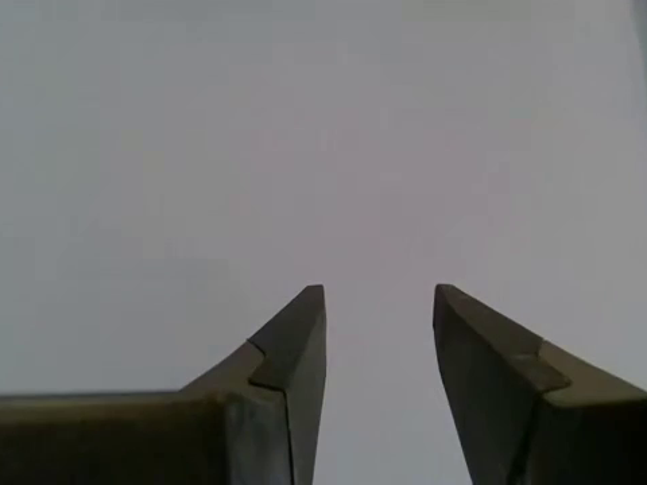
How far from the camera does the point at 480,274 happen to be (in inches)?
11.38

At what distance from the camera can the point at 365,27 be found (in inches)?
12.12

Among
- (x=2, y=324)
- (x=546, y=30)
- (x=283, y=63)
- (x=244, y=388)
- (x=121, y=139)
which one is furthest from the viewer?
(x=546, y=30)

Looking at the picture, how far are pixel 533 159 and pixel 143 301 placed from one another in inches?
10.99

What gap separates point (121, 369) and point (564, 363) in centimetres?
22.2

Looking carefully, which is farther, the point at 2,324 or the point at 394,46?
the point at 394,46

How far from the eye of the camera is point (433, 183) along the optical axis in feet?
0.967

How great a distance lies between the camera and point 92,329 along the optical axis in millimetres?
231

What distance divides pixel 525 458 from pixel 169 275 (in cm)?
21.5

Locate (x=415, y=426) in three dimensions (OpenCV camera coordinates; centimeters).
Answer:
(5.5, 11.0, 25.9)

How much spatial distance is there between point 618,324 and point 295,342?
1.044 ft

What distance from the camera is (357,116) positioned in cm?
29.2

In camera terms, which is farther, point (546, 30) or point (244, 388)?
point (546, 30)

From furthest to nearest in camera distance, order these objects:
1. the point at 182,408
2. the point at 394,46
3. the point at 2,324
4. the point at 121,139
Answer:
the point at 394,46 > the point at 121,139 > the point at 2,324 > the point at 182,408

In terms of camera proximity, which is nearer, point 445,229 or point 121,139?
point 121,139

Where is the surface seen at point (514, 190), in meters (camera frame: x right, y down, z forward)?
(0.136, -0.037, 0.308)

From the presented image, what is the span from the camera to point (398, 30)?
31.4 centimetres

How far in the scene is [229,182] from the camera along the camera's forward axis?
26.3 cm

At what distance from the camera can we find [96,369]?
228 mm

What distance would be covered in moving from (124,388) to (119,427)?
220mm

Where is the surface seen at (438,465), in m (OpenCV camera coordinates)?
(0.069, 0.132, 0.257)

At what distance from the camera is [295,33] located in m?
0.295

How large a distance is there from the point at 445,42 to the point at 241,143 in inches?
6.81
